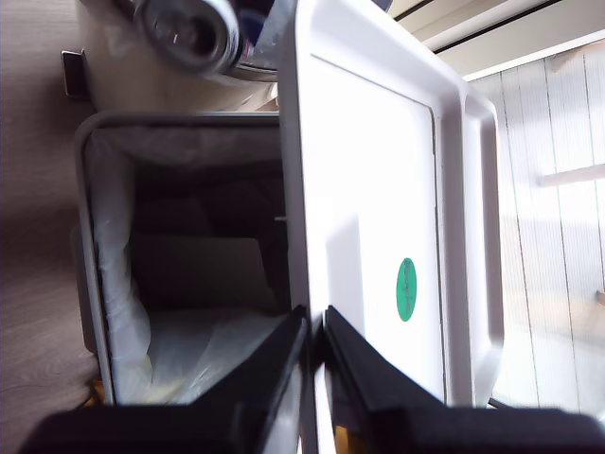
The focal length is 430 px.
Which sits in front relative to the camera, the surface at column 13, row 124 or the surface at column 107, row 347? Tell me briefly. Closer: the surface at column 107, row 347
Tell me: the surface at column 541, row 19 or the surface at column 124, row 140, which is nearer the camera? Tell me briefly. The surface at column 124, row 140 is closest.
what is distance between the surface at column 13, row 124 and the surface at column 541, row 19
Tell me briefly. I get 877 mm.
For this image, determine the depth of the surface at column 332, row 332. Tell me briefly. It's roughly 110 mm from the lens.
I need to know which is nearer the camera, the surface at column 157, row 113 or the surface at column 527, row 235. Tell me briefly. It looks like the surface at column 157, row 113 is nearer.
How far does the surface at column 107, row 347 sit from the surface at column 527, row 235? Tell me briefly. Roughly 581 mm in a straight line.
